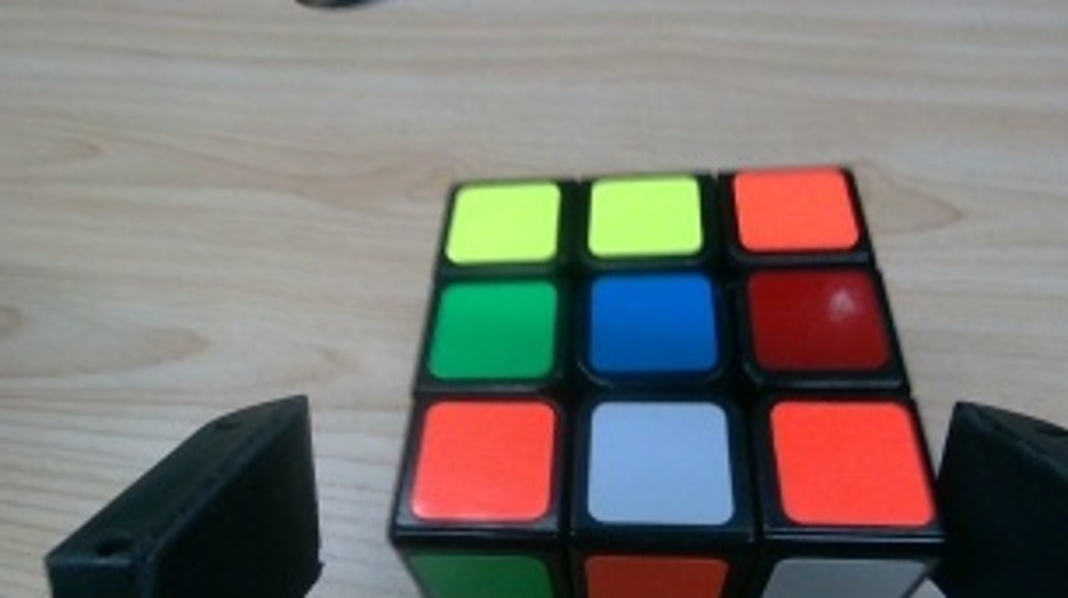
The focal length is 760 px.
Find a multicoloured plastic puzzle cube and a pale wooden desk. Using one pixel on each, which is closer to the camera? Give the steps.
Multicoloured plastic puzzle cube: at (660, 435), depth ≈ 7.5 cm
Pale wooden desk: at (68, 197), depth ≈ 20.8 cm
Comparison: 7.5 < 20.8
Answer: multicoloured plastic puzzle cube
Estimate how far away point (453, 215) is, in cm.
9.8
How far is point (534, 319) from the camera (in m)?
0.083
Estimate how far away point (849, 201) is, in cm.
9.5
